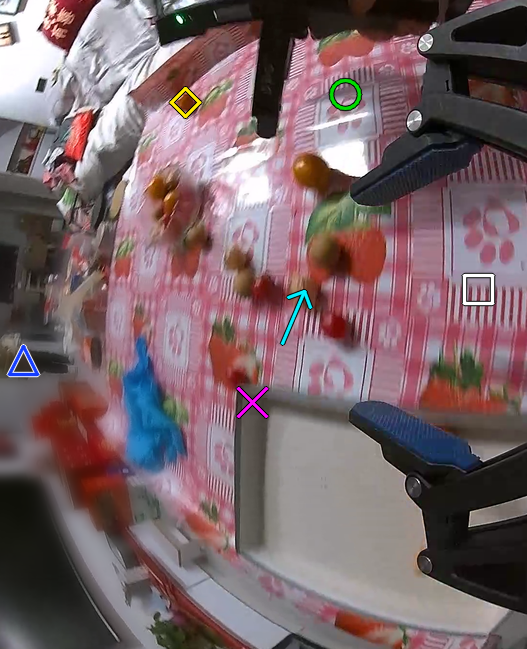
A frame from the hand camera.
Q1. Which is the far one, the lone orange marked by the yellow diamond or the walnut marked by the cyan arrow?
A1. The lone orange

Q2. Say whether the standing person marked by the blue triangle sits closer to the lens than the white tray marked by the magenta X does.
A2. No

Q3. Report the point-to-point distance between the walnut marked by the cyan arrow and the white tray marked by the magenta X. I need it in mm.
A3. Roughly 118 mm

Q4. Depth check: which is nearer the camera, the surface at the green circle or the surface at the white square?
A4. The surface at the white square

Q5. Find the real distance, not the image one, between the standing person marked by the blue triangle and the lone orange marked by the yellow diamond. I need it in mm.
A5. Roughly 3369 mm

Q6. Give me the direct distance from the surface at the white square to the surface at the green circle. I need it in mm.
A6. Roughly 230 mm

